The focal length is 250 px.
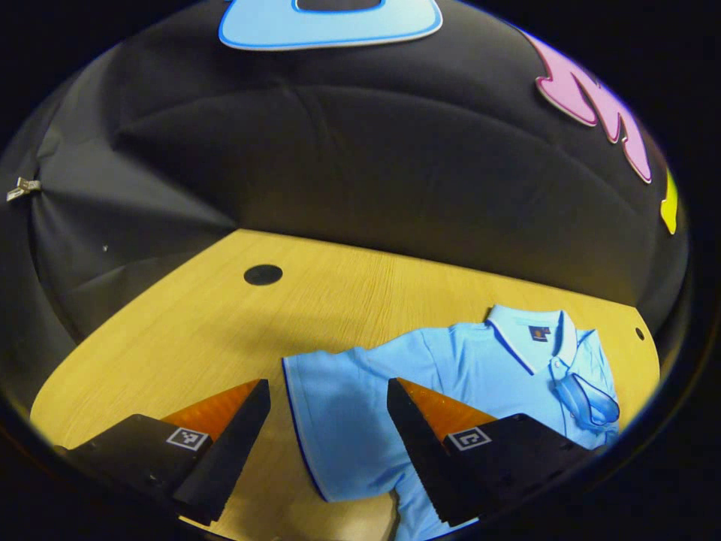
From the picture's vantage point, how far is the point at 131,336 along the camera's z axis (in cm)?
14.5

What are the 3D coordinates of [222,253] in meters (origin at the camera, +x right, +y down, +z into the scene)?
(-0.207, -0.030, 0.320)

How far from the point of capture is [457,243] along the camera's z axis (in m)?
0.338

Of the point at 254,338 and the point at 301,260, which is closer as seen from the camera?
the point at 254,338

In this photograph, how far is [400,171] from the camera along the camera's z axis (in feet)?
0.894

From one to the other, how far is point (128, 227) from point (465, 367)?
1.820 ft

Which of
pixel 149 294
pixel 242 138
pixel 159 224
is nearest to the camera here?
pixel 149 294

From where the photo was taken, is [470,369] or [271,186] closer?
[470,369]

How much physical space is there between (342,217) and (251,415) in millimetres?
304

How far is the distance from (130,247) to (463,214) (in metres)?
0.559

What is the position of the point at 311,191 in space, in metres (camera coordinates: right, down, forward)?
(-0.066, -0.126, 0.316)

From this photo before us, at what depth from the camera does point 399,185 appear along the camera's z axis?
28.9 centimetres

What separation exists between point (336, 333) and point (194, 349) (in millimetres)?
132

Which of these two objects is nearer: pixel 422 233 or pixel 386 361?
pixel 386 361

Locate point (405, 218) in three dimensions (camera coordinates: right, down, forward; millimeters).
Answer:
(65, -82, 326)

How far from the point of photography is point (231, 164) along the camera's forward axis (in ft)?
0.927

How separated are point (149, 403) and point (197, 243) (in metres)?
0.347

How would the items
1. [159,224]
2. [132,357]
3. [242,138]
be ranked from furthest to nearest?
1. [159,224]
2. [242,138]
3. [132,357]

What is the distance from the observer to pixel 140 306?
0.185m

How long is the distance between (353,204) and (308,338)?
21.4cm

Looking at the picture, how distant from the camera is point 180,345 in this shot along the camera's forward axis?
0.160 meters

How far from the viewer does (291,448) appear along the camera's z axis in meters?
0.115

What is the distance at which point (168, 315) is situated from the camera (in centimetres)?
18.6
